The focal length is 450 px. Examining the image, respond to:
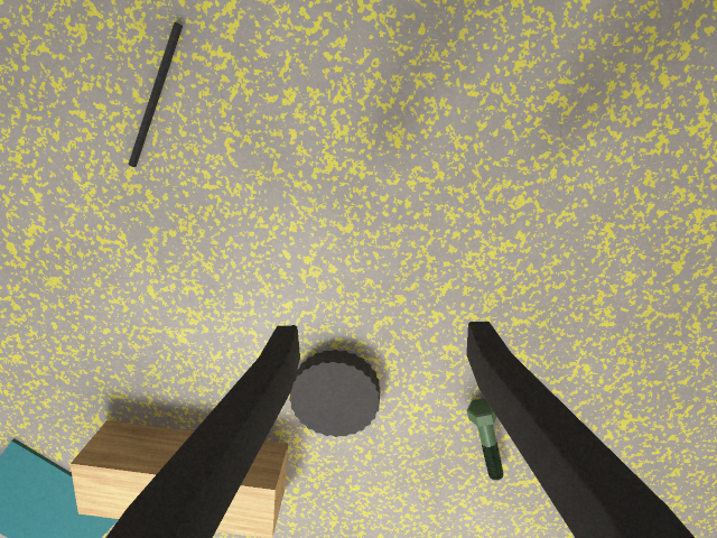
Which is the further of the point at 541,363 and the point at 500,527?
the point at 500,527

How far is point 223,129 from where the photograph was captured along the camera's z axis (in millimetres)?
231

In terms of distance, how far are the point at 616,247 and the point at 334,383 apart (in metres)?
0.174

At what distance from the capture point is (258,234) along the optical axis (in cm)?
25.1

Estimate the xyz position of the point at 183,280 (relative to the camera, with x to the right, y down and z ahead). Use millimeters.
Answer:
(-102, 7, 264)

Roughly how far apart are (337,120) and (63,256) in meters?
0.178

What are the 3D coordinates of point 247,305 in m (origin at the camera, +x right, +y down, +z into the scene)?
(-0.066, 0.022, 0.268)

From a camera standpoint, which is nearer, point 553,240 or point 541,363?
point 553,240

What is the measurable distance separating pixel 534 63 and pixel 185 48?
0.167 meters

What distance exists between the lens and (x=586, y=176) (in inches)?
9.06

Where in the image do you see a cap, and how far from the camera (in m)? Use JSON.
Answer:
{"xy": [335, 393], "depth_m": 0.271}

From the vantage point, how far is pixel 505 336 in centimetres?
26.6

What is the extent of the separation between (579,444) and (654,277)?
0.595 feet

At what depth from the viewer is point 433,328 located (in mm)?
267

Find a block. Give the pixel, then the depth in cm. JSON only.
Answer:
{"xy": [146, 452], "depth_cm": 28.4}

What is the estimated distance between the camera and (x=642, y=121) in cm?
21.9

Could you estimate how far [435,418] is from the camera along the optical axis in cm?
29.0

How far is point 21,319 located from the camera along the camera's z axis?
0.918 ft

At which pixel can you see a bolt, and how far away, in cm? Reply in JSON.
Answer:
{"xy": [490, 446], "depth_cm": 28.0}

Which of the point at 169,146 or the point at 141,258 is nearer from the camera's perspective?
the point at 169,146

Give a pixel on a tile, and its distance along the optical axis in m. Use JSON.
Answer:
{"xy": [42, 499], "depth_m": 0.333}
